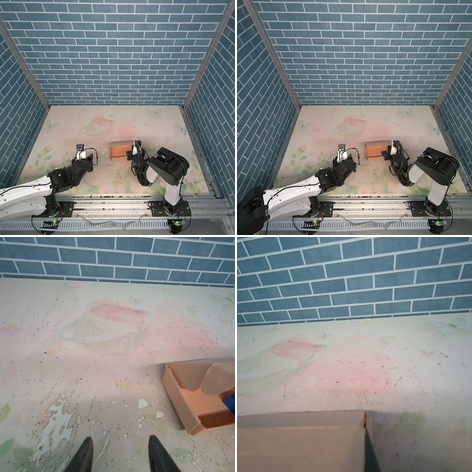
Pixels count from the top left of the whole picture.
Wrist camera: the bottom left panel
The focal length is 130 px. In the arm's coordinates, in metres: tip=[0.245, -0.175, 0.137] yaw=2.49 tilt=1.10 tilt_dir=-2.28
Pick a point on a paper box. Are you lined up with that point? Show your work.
Paper box: pixel (177, 397)
Where the gripper would land if lowered vertically: (108, 456)
Error right in the image ≈ 0.115 m
Error up in the image ≈ 0.078 m
Image right, in the arm's axes = (cos(yaw), sin(yaw)) = (cos(2.49), sin(2.49)) = (-0.795, 0.606)
Image up, in the arm's axes = (-sin(yaw), cos(yaw)) = (-0.606, -0.795)
Move = error right × image right + error up × image up = 0.115 × (-0.795, 0.606) + 0.078 × (-0.606, -0.795) = (-0.139, 0.008) m
Target = tip + move = (0.245, -0.175) + (-0.139, 0.008) = (0.106, -0.167) m
Length of the move = √((-0.139)² + 0.008²) = 0.139 m
Lined up (within 0.02 m)? 0.139 ≥ 0.02, so no
